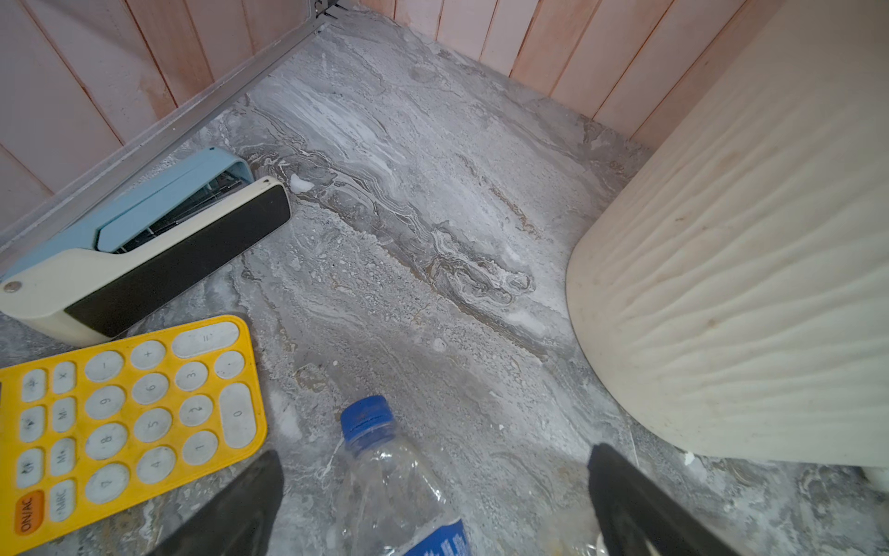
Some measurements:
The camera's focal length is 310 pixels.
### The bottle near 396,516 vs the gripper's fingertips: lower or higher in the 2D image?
lower

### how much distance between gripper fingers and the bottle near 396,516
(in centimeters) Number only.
12.2

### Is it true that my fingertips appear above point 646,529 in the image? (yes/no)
yes

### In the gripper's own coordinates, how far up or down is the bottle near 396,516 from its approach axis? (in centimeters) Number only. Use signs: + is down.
11.0

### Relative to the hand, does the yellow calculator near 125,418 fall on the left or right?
left

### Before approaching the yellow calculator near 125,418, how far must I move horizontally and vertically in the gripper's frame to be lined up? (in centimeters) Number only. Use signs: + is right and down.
-16.7, 4.8

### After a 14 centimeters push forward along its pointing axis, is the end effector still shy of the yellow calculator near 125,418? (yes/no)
no

